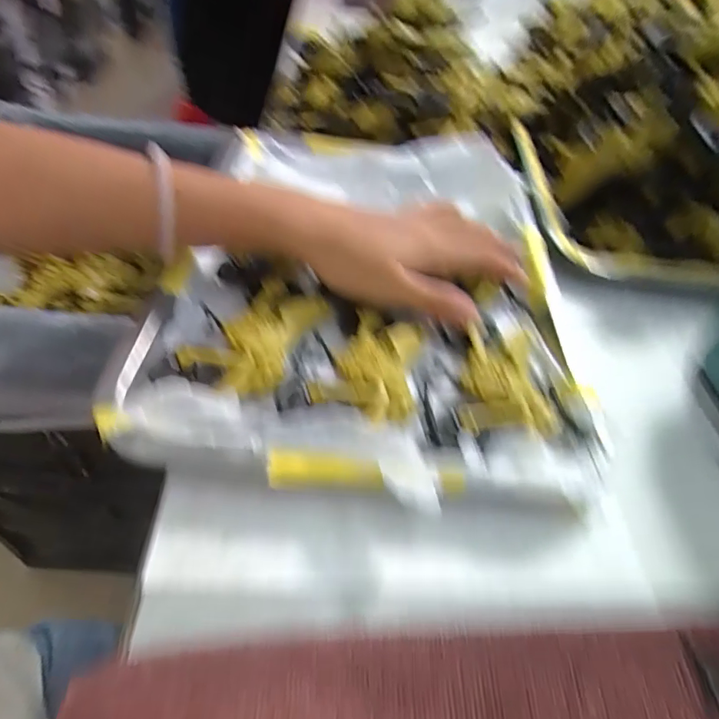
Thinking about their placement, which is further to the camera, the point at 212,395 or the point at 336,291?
the point at 336,291

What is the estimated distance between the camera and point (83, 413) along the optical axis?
1.562ft

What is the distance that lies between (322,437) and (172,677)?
0.354ft

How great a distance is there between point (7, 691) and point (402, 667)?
24.8 centimetres

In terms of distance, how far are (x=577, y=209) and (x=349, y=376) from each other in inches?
12.00

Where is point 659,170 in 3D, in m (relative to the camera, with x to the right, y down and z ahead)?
(0.227, -0.143, 0.373)

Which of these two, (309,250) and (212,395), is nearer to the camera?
(212,395)

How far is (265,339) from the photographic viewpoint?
279 mm

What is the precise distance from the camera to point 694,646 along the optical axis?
8.12 inches

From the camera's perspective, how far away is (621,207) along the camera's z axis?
1.362 feet

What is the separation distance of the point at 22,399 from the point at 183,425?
0.322 m

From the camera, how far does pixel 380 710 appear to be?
0.183m

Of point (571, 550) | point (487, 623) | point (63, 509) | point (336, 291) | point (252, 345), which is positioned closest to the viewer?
point (487, 623)

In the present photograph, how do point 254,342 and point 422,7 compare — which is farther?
point 422,7

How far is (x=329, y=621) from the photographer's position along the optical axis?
0.675 ft

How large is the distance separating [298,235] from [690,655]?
0.893 ft

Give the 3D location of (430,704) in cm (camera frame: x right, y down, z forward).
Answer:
(2.7, 13.0, 18.5)

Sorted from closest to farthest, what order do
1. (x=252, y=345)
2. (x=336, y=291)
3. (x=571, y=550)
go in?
(x=571, y=550), (x=252, y=345), (x=336, y=291)

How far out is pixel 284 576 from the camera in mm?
216

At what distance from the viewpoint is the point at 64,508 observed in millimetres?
707

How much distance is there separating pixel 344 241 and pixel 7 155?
0.632 ft

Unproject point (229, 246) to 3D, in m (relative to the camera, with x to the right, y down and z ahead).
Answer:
(-0.083, -0.072, 0.313)

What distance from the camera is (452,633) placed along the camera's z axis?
0.203 m
